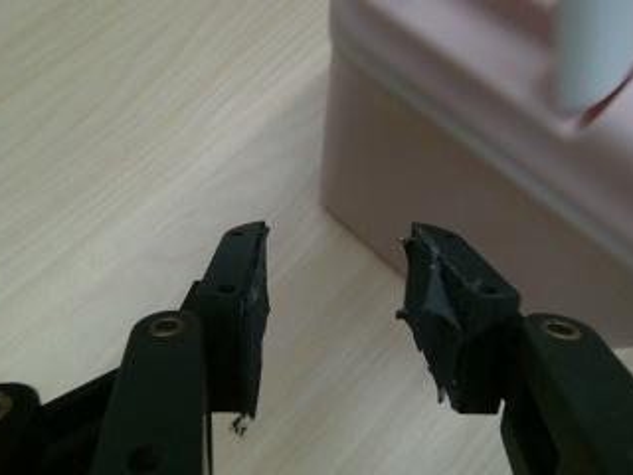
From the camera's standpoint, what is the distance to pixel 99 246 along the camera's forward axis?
0.764ft

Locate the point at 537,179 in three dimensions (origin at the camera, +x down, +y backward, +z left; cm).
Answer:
(-1.7, -12.5, -6.3)

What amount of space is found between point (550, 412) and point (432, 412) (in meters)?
0.170

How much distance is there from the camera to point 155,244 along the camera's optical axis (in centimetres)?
23.5

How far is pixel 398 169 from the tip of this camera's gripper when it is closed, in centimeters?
6.9

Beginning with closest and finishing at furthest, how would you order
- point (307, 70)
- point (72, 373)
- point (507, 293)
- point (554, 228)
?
point (507, 293), point (554, 228), point (72, 373), point (307, 70)

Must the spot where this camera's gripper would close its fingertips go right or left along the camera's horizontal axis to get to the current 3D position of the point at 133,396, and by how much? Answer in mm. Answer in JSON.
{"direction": "left", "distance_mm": 30}

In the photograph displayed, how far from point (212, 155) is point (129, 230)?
65 millimetres

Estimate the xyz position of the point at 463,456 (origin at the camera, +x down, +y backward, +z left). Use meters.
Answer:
(0.106, -0.209, -0.071)

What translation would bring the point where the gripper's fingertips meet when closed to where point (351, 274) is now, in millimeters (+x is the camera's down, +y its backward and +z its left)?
(12, -123, -13)

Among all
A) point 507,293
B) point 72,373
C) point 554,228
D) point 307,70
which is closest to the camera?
point 507,293

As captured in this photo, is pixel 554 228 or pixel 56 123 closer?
pixel 554 228

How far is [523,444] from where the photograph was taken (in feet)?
0.229

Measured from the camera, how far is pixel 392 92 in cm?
13.8

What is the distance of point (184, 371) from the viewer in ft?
0.199

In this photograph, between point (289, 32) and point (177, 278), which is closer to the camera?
point (177, 278)

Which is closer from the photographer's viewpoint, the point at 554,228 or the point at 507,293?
the point at 507,293

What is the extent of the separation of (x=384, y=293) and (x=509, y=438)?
0.161 meters

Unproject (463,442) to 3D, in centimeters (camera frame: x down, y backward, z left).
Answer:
(10.0, -21.1, -7.2)

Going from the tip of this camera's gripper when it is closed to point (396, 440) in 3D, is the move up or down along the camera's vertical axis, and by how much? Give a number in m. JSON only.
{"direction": "down", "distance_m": 0.091}

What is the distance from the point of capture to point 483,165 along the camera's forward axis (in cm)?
13.5

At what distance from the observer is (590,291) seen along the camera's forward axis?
0.479 ft

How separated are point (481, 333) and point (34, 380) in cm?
22.3

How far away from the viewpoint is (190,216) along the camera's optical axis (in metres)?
0.242

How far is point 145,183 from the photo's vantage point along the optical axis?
0.247 meters

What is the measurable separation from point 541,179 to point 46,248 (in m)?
0.239

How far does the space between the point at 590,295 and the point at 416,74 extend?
9.5 cm
